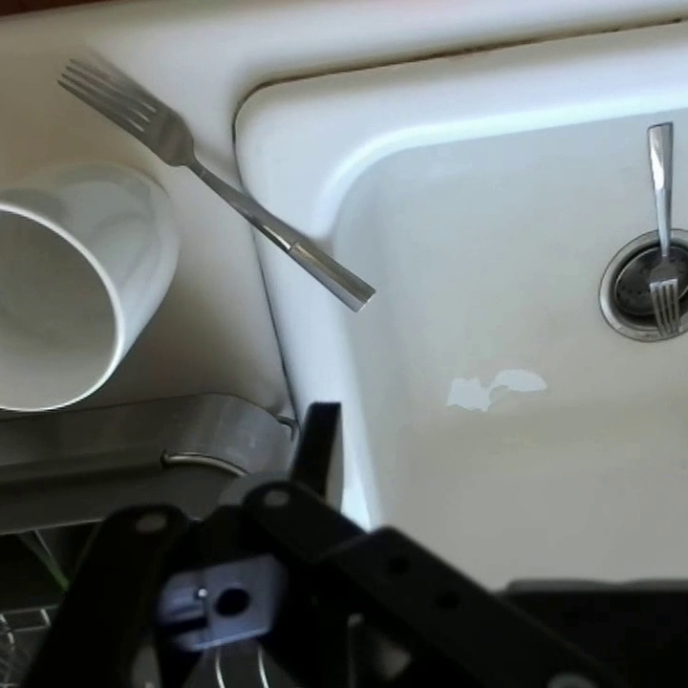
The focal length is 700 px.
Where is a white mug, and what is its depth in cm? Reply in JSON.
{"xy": [32, 268], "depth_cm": 38.3}
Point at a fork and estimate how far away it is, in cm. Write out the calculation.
Pixel: (96, 82)
Edges: (69, 61), (372, 294)
Apparent span = √((372 − 69)² + (294 − 61)²) = 382 px
Physical span ≈ 21.0 cm
Distance from the camera = focal length × physical span ÷ apparent span = 700 × 21.0 ÷ 382 = 38.5 cm
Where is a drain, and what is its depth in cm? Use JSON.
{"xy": [627, 275], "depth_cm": 66.3}
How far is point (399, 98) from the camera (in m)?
0.384
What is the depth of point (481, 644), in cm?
7.6
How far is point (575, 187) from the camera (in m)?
0.612
